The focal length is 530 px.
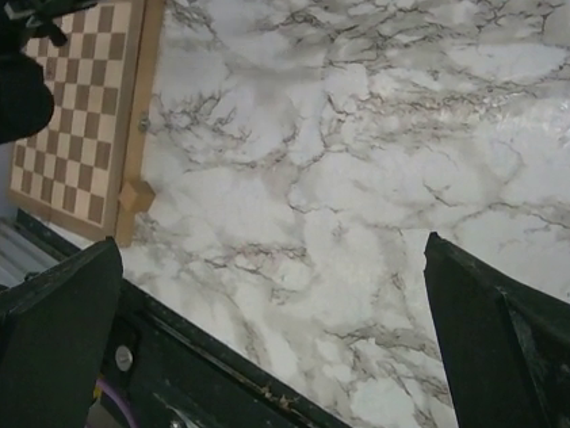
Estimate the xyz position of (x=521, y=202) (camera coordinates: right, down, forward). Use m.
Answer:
(0.152, -0.008, 0.337)

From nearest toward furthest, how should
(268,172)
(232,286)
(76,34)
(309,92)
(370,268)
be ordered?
1. (370,268)
2. (309,92)
3. (268,172)
4. (232,286)
5. (76,34)

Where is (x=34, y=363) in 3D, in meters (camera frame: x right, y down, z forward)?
(-0.047, 0.028, 0.103)

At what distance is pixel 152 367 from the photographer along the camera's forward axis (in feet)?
1.919

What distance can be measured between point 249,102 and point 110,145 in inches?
7.65

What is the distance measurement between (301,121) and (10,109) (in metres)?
0.246

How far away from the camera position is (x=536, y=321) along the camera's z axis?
0.085m

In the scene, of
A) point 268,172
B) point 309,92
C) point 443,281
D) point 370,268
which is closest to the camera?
point 443,281

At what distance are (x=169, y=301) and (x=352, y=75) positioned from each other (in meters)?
0.305

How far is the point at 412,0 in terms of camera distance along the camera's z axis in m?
0.382

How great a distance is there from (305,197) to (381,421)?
18.3cm

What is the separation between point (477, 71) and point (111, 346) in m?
0.488

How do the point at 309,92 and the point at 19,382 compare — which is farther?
the point at 309,92

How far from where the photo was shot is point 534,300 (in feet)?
0.311

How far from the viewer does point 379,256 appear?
40.4cm

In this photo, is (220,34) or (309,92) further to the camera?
(220,34)

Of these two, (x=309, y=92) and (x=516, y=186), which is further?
(x=309, y=92)

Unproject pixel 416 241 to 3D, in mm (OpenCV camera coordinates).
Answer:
(95, 20, 385)

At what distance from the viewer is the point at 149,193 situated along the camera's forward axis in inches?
22.60

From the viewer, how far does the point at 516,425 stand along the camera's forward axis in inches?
3.44

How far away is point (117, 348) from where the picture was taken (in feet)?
2.003

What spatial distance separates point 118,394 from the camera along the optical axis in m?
0.609

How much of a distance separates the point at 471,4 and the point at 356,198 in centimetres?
16.2
